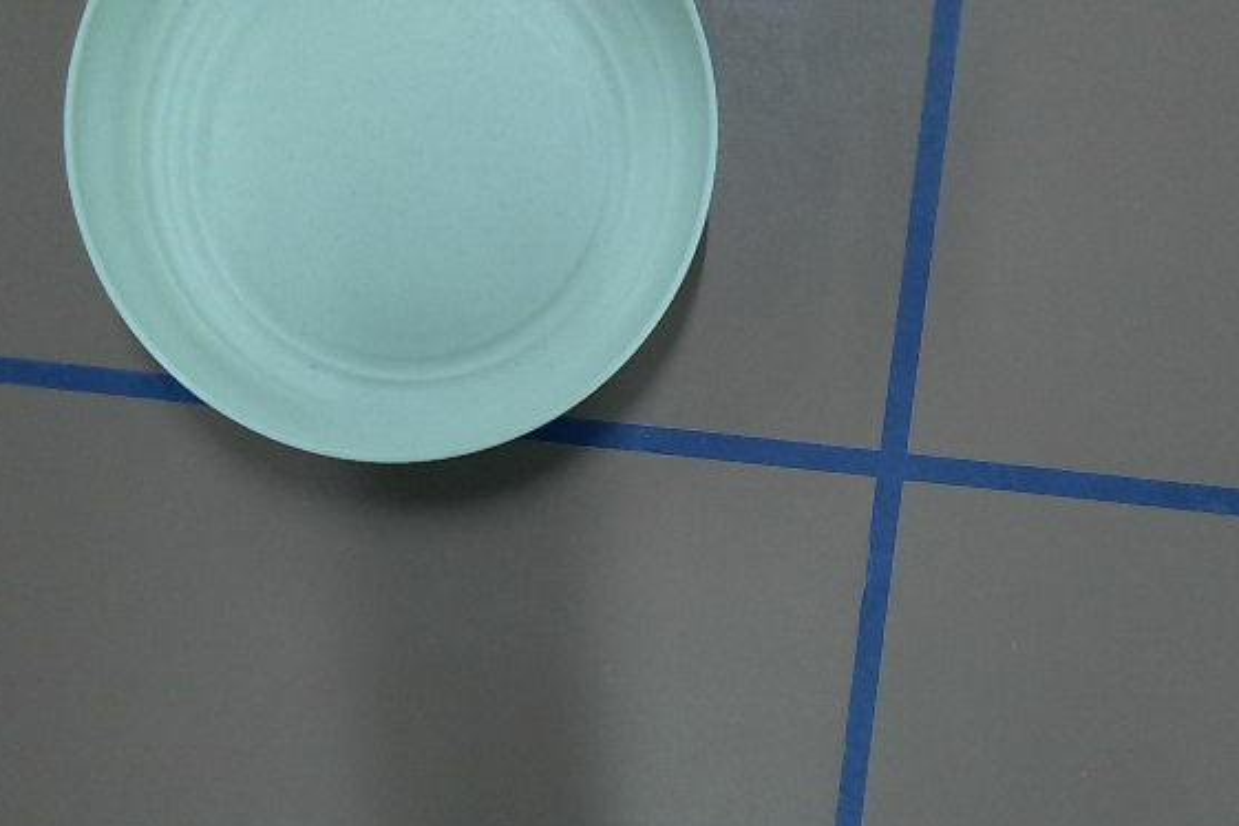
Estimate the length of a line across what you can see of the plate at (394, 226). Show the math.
Actual size ≈ 21.7 cm
Edge pixels: (82, 230), (701, 230)
Size in the image = 701 - 82 = 619 px
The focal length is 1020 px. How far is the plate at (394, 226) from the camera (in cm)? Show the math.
Depth = focal length · actual size / size in the image = 1020 · 21.7 / 619 = 35.8 cm
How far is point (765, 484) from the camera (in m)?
0.389
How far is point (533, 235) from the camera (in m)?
0.379
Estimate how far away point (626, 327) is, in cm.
36.2
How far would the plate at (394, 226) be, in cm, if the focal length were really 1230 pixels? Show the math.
Depth = focal length · actual size / size in the image = 1230 · 21.7 / 619 = 43.1 cm
